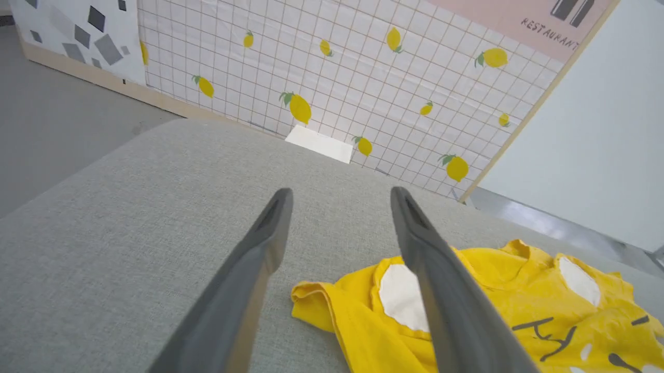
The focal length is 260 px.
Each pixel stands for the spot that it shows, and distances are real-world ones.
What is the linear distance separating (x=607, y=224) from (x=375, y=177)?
1.42m

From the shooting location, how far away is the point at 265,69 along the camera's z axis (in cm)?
80.5

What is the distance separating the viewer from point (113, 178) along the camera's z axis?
0.831ft

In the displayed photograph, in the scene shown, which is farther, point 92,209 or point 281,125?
point 281,125

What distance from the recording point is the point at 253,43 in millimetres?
764

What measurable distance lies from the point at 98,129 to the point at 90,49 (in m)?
0.34

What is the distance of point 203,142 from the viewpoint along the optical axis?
1.109 ft

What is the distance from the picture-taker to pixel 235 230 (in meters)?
0.24

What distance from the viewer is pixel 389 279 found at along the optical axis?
233 millimetres

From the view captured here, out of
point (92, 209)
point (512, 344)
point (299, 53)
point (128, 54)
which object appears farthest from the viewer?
point (128, 54)

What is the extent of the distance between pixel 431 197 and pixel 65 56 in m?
1.35

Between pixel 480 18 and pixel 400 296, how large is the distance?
737 millimetres

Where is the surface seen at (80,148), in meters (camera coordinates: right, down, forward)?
(-0.730, -0.083, 0.707)

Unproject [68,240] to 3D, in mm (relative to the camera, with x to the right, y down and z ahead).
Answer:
(-210, 51, 192)

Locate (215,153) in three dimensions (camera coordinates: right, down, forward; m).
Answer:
(-0.148, -0.031, 0.324)

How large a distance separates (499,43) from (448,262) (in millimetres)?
820

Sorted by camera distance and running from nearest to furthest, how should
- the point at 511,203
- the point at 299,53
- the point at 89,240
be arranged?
the point at 89,240
the point at 299,53
the point at 511,203

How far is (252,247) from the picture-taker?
0.08m

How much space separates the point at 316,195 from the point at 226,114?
757 millimetres

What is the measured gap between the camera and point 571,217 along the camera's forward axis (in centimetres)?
112.2

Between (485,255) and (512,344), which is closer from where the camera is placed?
(512,344)

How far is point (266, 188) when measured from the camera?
293 mm
